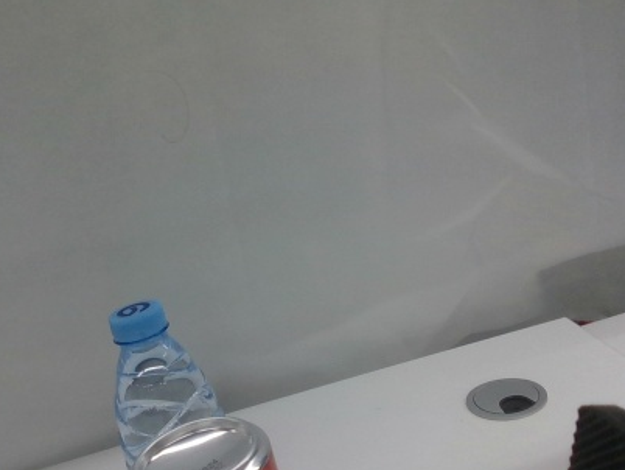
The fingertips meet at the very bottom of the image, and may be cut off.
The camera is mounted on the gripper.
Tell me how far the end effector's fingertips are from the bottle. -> 11.6 in
